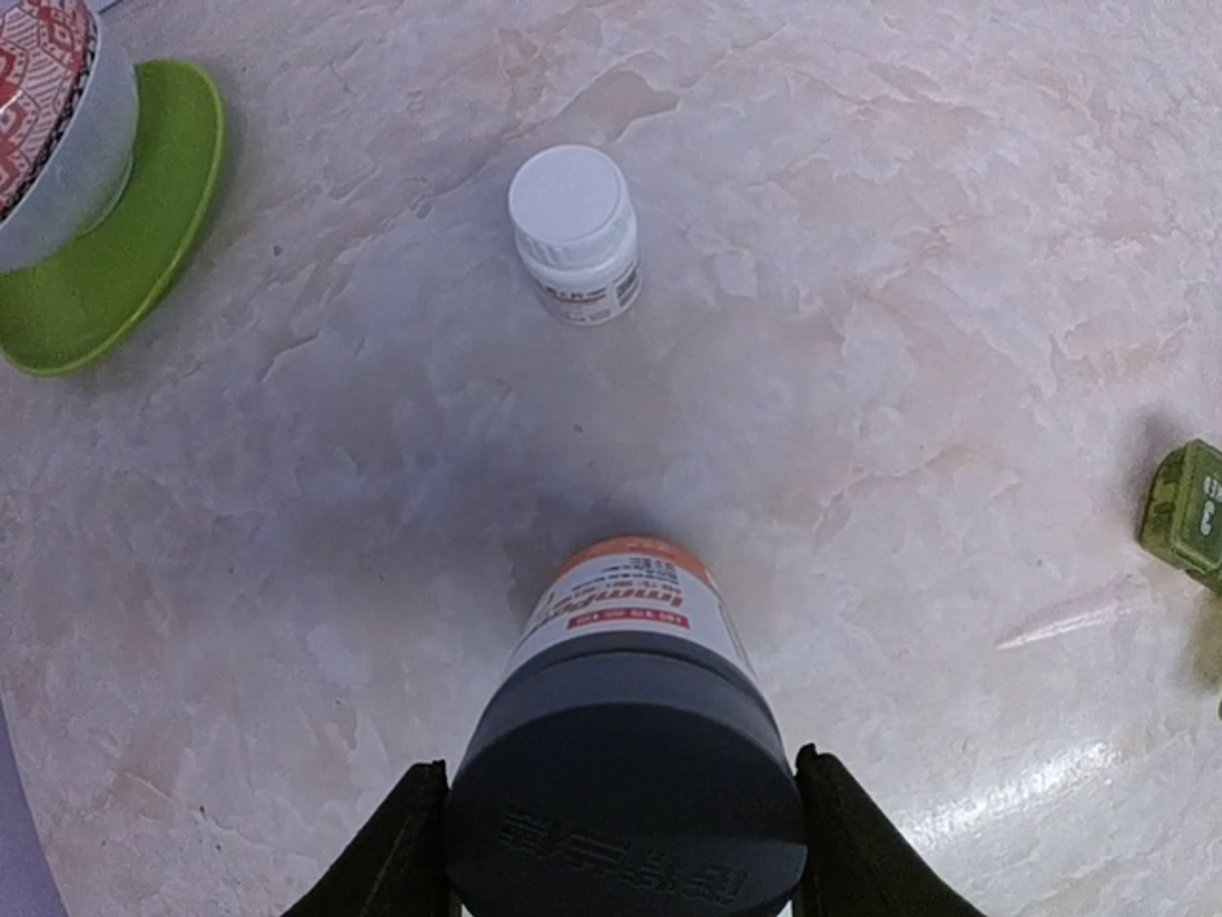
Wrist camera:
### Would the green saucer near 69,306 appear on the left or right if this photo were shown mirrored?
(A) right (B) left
A

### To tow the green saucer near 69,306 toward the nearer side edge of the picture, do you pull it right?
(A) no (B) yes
A

